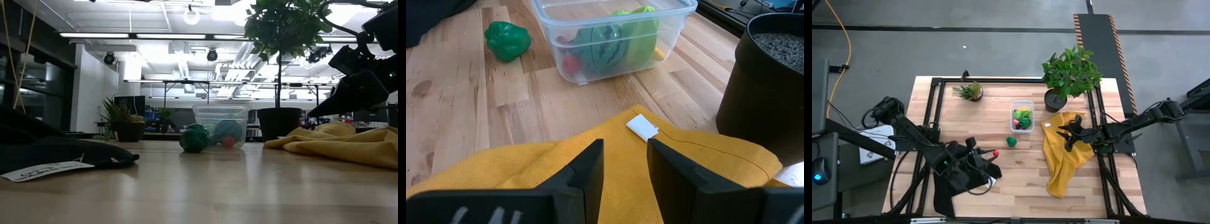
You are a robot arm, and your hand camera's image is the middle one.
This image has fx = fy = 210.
the striped melon @ 599,55 horizontal side vs hand: left
gripper advance needed to reach the striped melon @ 599,55 (inches): 5
